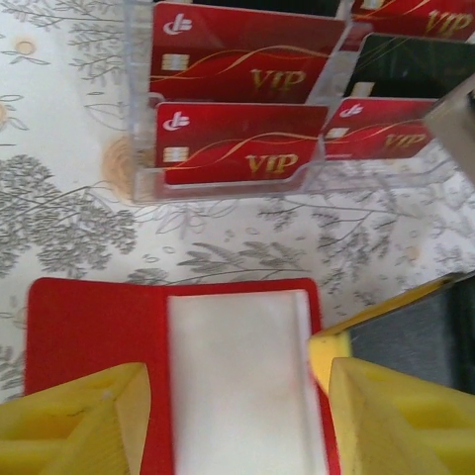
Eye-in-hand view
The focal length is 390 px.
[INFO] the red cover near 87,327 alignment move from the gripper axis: left 69 millimeters / down 42 millimeters
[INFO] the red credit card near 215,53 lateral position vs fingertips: left 10 millimeters
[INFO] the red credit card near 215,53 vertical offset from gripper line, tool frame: up 71 millimeters
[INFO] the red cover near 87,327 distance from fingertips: 107 millimeters
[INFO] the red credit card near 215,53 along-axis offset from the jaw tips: 119 millimeters
